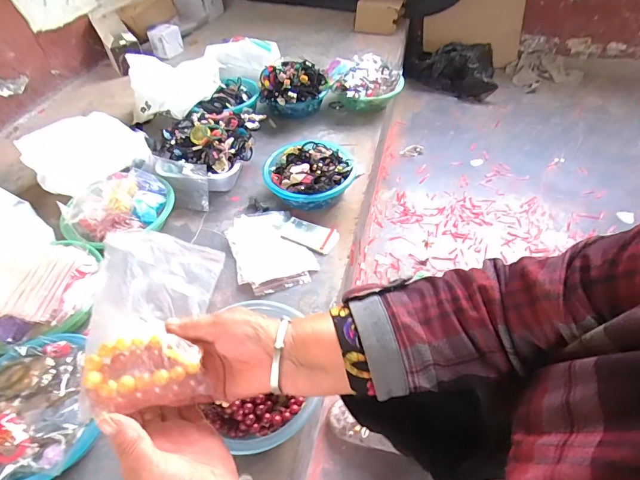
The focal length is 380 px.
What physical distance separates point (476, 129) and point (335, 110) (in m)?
0.612

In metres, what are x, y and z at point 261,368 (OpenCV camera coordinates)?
(-0.050, 0.109, 0.322)

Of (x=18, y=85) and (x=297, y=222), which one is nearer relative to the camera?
(x=297, y=222)

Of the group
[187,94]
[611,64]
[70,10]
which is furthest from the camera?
[611,64]

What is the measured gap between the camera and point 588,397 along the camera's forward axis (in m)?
0.218

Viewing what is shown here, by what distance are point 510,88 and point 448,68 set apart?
0.276m

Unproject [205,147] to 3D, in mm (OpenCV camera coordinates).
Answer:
(-280, -226, 919)

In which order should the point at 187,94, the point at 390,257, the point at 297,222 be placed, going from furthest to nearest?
the point at 187,94 → the point at 390,257 → the point at 297,222

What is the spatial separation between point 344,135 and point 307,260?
502 mm

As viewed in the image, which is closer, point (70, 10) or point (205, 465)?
point (205, 465)

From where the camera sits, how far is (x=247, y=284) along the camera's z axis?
30.43 inches

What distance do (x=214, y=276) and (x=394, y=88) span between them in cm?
102.8

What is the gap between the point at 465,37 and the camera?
6.666 feet

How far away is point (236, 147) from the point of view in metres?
0.948

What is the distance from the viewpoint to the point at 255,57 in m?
1.309

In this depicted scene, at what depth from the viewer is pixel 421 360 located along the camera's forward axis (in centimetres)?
31.7

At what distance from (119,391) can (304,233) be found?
2.044ft

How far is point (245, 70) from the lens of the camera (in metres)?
1.338

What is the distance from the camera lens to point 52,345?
60.3 centimetres

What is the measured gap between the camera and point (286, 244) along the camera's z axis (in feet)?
2.823

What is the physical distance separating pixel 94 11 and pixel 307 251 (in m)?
1.484

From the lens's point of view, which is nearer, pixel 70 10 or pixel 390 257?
pixel 390 257

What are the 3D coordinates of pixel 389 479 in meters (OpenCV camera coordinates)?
(0.132, 0.455, 0.716)
